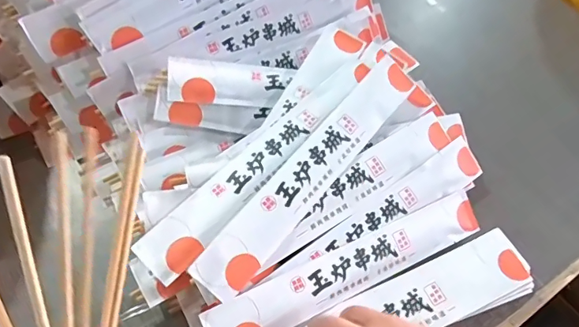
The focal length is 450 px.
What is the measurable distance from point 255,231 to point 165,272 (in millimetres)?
79

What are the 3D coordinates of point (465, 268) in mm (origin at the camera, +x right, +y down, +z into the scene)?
(161, 97, 406)

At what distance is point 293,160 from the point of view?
0.406 metres

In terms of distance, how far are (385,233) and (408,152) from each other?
0.084 m

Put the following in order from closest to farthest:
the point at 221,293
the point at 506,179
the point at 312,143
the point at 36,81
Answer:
the point at 221,293, the point at 312,143, the point at 36,81, the point at 506,179

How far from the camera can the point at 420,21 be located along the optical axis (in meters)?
0.660

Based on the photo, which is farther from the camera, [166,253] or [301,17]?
[301,17]

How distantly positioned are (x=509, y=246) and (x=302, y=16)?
31.7cm

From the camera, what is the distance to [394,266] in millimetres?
410

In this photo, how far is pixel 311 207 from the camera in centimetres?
39.9

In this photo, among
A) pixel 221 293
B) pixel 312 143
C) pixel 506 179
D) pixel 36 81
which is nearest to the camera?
pixel 221 293

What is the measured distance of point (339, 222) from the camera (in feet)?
1.334

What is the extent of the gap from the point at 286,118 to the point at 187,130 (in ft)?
0.318

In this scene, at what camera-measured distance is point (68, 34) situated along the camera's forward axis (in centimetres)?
43.4

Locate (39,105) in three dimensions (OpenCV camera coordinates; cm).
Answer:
(-26.1, -6.0, 48.2)

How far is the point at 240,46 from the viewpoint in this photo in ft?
1.566

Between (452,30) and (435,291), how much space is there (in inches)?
15.44

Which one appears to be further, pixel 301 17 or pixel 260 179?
pixel 301 17

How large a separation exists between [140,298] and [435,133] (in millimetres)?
315

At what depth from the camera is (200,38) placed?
464 millimetres

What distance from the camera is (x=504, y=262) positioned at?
1.335 feet

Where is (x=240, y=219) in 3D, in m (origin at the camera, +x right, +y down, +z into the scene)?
(-0.041, 0.047, 0.379)

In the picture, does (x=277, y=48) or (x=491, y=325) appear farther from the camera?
(x=277, y=48)
